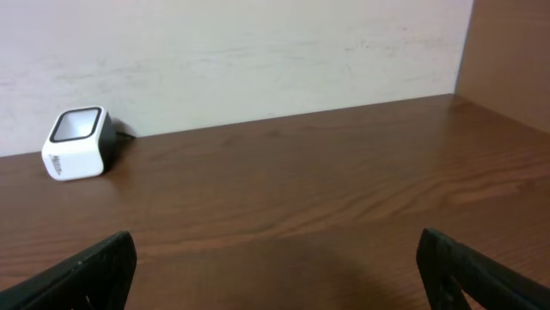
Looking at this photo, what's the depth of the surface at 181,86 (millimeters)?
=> About 534 mm
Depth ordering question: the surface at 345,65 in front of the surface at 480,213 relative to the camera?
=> Nope
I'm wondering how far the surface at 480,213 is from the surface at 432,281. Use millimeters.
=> About 294 mm
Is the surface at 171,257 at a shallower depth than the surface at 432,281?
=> Nope
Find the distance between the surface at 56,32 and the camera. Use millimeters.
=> About 461 mm
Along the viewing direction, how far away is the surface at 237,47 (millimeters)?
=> About 515 mm
